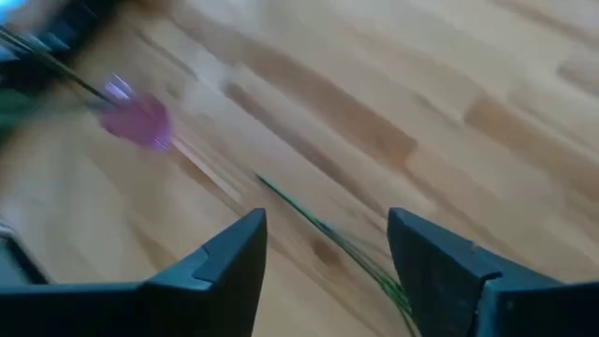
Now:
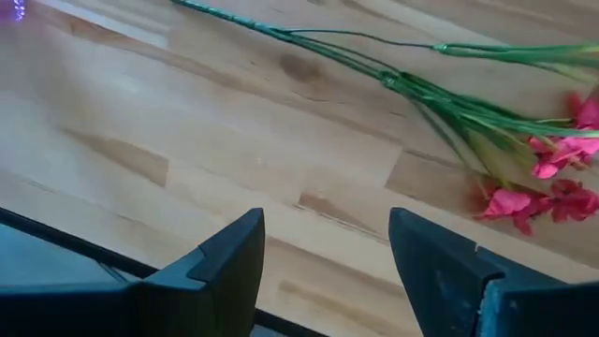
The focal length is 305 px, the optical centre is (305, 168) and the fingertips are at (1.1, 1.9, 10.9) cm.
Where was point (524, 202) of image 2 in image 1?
out of view
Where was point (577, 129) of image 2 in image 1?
out of view
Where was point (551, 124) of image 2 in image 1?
out of view
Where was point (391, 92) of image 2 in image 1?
[385, 295]
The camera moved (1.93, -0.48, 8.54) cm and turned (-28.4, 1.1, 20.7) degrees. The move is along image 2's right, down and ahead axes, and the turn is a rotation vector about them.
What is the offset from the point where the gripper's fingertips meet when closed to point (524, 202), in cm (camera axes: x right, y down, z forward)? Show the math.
Match in image 1: out of view, so can't triangulate
Estimated depth ≈ 22.4 cm
Right of the camera ≈ 16.3 cm
Down from the camera ≈ 2.5 cm
From the fingertips = (right, down, depth) − fingertips = (16.3, 2.5, 22.4) − (1.1, 1.9, 10.9) = (15.2, 0.6, 11.5) cm
Between the fingers? no
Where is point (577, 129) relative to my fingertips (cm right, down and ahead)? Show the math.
Match in image 1: out of view, so can't triangulate
Estimated depth ≈ 21.0 cm
Right of the camera ≈ 18.9 cm
Down from the camera ≈ -2.7 cm
From the fingertips = (right, down, depth) − fingertips = (18.9, -2.7, 21.0) − (1.1, 1.9, 10.9) = (17.8, -4.6, 10.1) cm
Between the fingers? no
